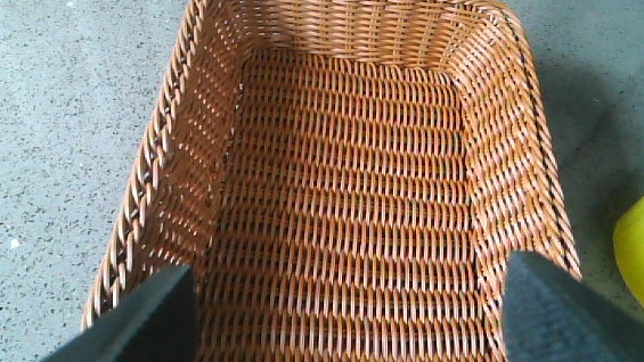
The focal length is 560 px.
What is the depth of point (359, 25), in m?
0.45
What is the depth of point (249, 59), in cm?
43.8
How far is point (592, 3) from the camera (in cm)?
58.5
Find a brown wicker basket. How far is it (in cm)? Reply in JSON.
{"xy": [347, 167], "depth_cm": 39.1}
